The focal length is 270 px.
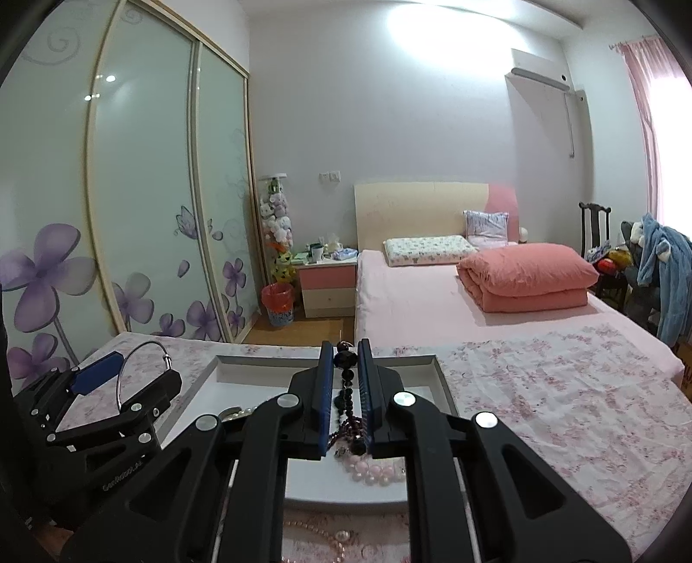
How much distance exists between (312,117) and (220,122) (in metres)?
0.80

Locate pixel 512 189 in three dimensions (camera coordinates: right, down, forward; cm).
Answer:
(153.0, -84.2, 199.4)

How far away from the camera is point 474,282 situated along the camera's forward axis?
1.33m

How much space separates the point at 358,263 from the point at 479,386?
1679 millimetres

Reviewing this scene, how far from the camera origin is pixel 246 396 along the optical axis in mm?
327

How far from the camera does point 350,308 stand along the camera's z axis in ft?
6.86

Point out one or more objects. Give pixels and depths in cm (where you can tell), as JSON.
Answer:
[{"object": "dark bead bracelet", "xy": [346, 390]}, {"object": "bangle", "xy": [143, 373]}, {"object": "pink pearl strand", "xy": [320, 531]}, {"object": "tray", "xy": [415, 373], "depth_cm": 34.0}]

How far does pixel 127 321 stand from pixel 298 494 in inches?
42.85

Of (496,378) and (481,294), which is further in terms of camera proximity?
(481,294)

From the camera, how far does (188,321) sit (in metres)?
1.29

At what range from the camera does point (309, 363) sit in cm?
35.6

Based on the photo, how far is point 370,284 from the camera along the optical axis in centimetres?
154.2

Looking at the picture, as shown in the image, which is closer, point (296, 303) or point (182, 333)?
point (182, 333)

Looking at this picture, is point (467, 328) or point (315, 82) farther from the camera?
point (315, 82)

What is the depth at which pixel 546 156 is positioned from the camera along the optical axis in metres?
1.86

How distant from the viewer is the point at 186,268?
131.1 centimetres

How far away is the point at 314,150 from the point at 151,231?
1.51 m

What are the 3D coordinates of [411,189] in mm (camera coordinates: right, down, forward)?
(544, -748, 2060)
